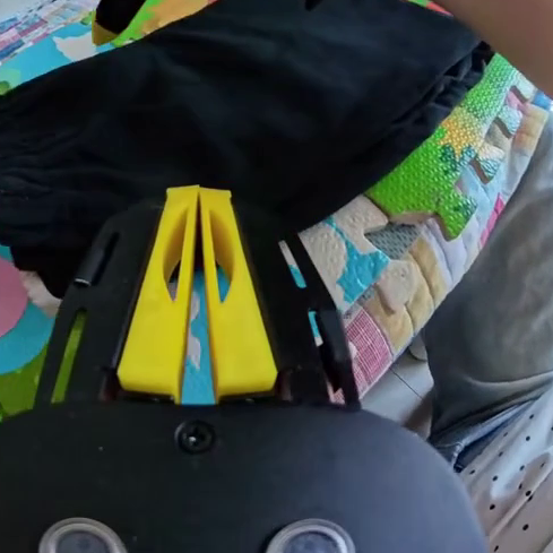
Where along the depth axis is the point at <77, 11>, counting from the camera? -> ~49.2 cm
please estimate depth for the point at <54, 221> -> ~19.5 cm
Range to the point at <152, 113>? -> ~25.8 cm
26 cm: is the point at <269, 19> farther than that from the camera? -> yes
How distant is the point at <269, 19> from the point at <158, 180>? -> ~31.0 cm
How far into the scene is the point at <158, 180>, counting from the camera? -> ~23.5 cm
